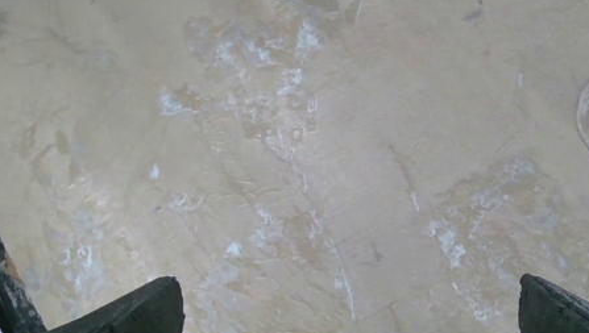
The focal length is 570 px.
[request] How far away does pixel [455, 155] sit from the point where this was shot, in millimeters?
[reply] Looks like 333 mm.
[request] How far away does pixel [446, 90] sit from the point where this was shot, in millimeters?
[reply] Looks like 348 mm.
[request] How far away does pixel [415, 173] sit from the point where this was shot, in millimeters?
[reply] Looks like 336 mm.
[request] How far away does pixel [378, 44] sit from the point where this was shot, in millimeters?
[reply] Looks like 369 mm.
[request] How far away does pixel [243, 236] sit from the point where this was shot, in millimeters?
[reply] Looks like 351 mm.
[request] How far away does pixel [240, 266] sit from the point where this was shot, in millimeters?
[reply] Looks like 345 mm.
